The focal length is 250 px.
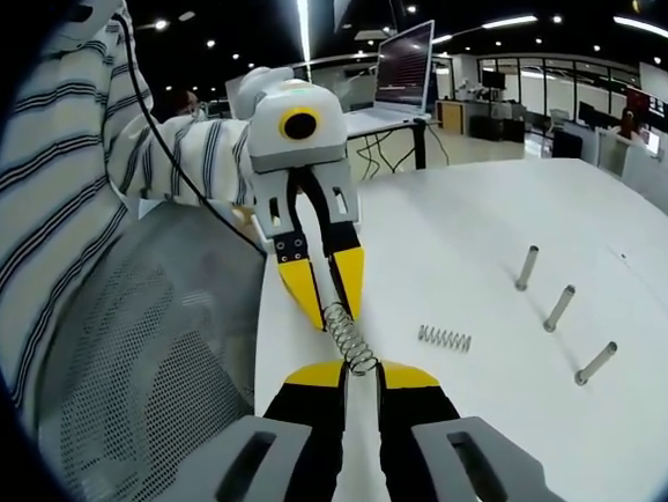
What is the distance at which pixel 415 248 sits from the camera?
13.18 inches

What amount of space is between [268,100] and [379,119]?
462 mm

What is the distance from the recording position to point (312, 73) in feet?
15.483

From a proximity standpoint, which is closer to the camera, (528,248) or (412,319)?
(412,319)

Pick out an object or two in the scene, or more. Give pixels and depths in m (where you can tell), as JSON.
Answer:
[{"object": "mesh chair", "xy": [153, 355]}, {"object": "spring", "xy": [350, 334], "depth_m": 0.135}]

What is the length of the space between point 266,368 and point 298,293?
130 mm

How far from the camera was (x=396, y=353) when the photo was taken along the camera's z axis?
0.695ft

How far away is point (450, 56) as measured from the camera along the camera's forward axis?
392.8 cm

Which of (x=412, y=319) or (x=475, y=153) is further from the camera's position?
(x=475, y=153)

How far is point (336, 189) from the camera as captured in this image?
0.621 feet

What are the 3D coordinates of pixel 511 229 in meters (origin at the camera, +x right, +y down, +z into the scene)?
(0.287, -0.037, 0.322)

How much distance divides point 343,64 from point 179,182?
6189mm

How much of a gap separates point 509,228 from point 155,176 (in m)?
0.528

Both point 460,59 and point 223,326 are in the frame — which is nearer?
point 223,326

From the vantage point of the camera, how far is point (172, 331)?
20.7 cm

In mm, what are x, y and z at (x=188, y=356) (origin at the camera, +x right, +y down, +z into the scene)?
(-154, 108, 205)

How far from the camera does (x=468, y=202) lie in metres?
0.413

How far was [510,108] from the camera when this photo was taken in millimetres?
3241
